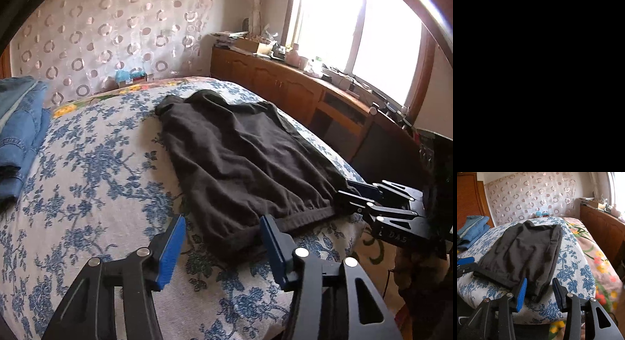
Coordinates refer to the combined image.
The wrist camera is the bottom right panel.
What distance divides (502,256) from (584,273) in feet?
0.644

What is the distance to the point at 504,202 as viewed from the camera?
169.1 cm

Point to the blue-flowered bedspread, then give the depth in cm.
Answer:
[571, 270], 15.6 cm

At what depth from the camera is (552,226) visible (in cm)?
27.1

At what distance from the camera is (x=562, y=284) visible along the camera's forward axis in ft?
0.447

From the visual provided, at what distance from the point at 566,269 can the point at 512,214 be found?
227.2 centimetres

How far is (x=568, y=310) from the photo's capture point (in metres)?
0.064

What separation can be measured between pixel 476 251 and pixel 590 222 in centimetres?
190.2

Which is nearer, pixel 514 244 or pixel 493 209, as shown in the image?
pixel 514 244

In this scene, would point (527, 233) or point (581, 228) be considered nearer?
point (527, 233)

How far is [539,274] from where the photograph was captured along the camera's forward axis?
0.480 ft

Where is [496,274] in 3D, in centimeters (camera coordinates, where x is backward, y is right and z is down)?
(-15.1, -9.3, 3.8)

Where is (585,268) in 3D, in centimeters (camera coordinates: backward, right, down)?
(-15.5, 9.4, 2.5)

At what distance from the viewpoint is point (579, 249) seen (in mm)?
196

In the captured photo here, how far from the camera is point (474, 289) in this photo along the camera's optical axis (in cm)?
13.9

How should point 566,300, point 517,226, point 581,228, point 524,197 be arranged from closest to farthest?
point 566,300
point 517,226
point 581,228
point 524,197

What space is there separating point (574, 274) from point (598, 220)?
1567 mm

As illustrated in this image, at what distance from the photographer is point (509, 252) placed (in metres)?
0.194
